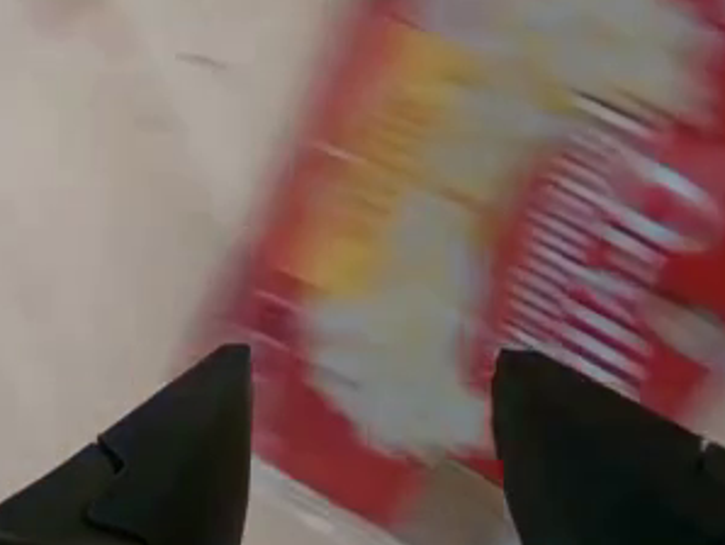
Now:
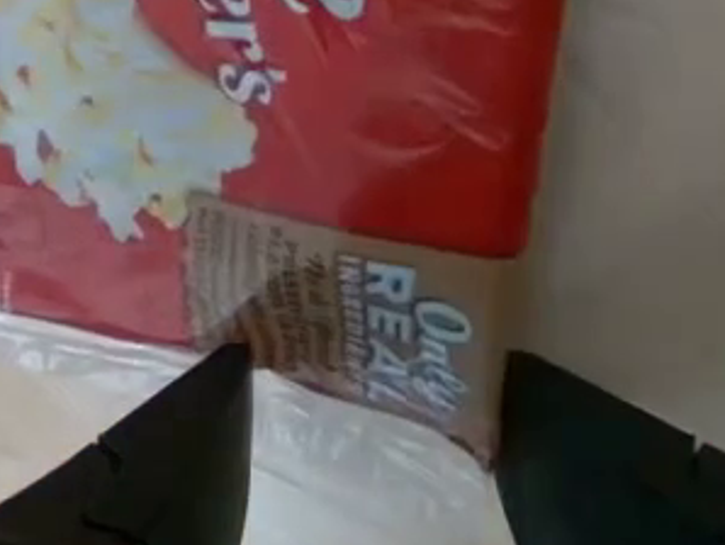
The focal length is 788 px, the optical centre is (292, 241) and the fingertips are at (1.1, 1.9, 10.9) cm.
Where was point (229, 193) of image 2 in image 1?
[470, 463]
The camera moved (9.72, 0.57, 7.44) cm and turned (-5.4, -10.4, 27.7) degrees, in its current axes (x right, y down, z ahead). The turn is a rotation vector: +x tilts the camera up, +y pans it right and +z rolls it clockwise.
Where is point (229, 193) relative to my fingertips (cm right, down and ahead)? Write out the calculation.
In image 1: (470, 463)
Lens distortion: small
Corrected for the turn = (470, 463) rotated by (5.4, 10.4, -27.7) degrees = (691, 252)
Disparity in x = 691 − 229 = 462 px
Pixels from centre = 691 − 292 = 399 px
Depth = (focal length × move right − pixels from centre × move ahead) / disparity = (788 × 9.72 − 399 × 7.44) / 462 = (7659.36 − 2968.56) / 462 = 4690.8 / 462 = 10.2 cm
Right of the camera = (x − centre x) × depth / focal length = (229 − 292) × 10.2 / 788 = -0.8 cm
Down from the camera = (y − centre y) × depth / focal length = (193 − 241) × 10.2 / 788 = -0.6 cm
From the fingertips = (right, down, depth) − fingertips = (-0.8, -0.6, 10.2) − (1.1, 1.9, 10.9) = (-1.9, -2.5, -0.7) cm
Between the fingers? no
